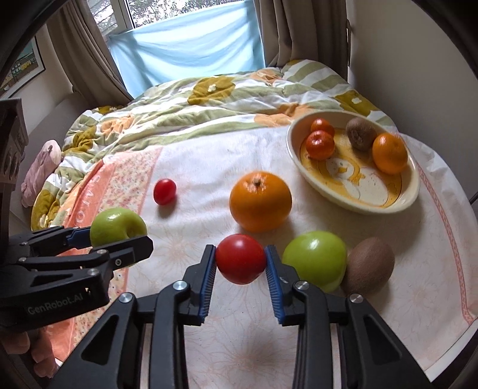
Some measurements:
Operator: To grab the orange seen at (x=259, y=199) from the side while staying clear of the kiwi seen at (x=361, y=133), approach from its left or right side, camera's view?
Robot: Left.
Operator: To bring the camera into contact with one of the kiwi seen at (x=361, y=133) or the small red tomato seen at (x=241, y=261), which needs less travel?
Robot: The small red tomato.
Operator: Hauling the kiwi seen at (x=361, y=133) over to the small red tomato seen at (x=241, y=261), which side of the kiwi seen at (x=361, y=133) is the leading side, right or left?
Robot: Left.
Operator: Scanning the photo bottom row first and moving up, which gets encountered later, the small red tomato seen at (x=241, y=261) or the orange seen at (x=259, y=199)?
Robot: The orange.
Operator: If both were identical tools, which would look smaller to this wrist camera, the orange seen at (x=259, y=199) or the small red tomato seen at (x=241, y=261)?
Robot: The orange.
